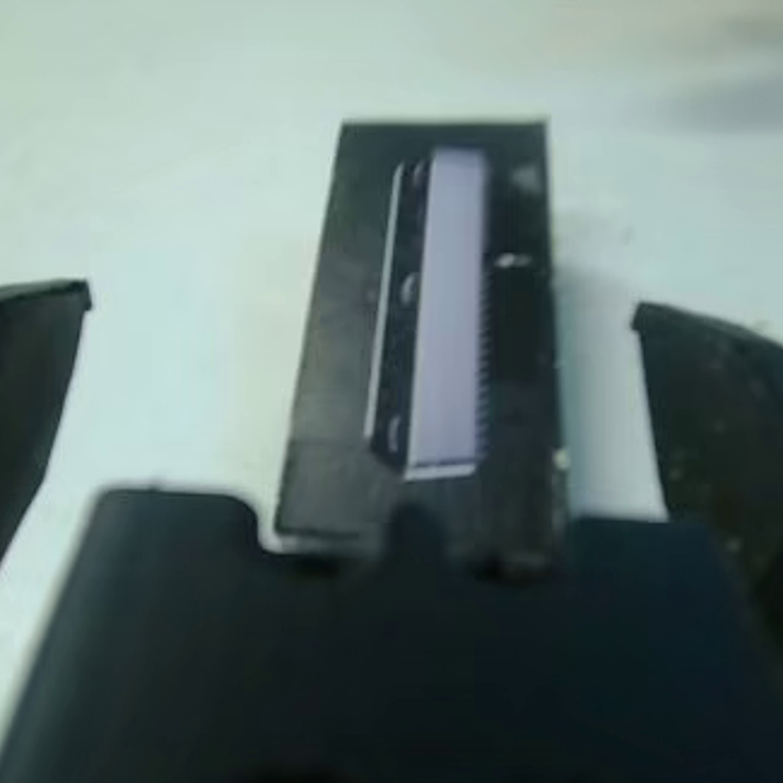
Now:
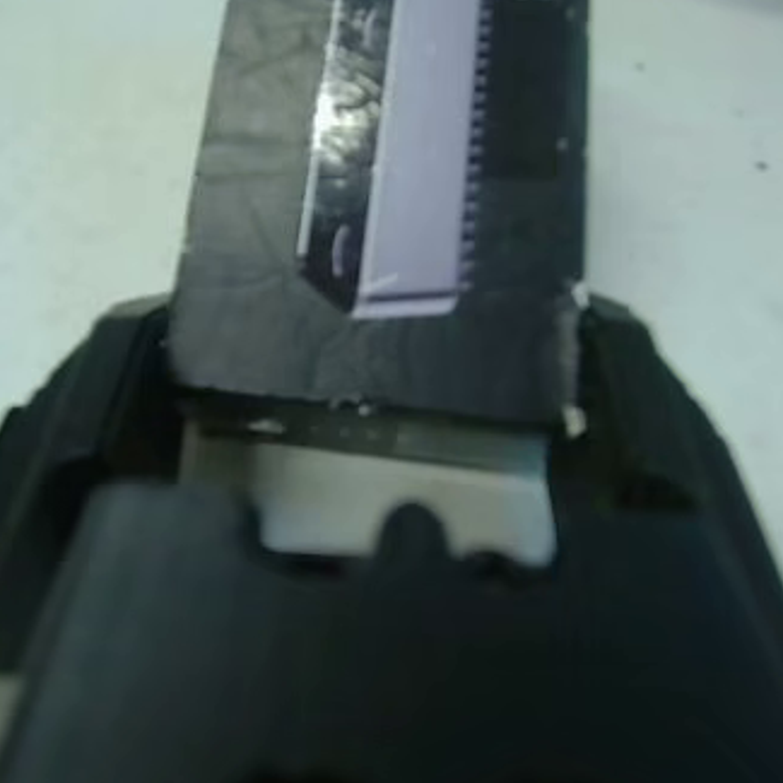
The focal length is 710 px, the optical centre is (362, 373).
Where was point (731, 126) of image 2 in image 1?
[728, 290]
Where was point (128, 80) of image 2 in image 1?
[188, 365]
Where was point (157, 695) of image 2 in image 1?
on the gripper
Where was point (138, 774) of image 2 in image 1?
on the gripper
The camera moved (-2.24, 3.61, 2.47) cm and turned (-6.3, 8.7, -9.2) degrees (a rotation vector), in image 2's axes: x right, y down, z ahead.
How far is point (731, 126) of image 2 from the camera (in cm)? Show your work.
Same point in image 1: (728, 290)
Lens distortion: small
Without the rotation = (728, 290) rotated by (6.3, -8.7, 9.2) degrees = (619, 266)
Parallax in y = 266 − 126 = 140 px
Pixels from centre = 266 − 373 = -107 px
Depth = (focal length × move down − pixels from centre × move ahead) ÷ parallax = (710 × 3.61 − (-107) × 2.47) ÷ 140 = (2563.1 − (-264.29)) ÷ 140 = 2827.39 ÷ 140 = 20.2 cm
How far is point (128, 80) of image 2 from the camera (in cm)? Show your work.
Same point in image 1: (188, 365)
Lens distortion: small
Without the rotation = (188, 365) rotated by (6.3, -8.7, 9.2) degrees = (77, 246)
Parallax in y = 246 − 80 = 166 px
Pixels from centre = 246 − 373 = -127 px
Depth = (focal length × move down − pixels from centre × move ahead) ÷ parallax = (710 × 3.61 − (-127) × 2.47) ÷ 166 = (2563.1 − (-313.69)) ÷ 166 = 2876.79 ÷ 166 = 17.3 cm
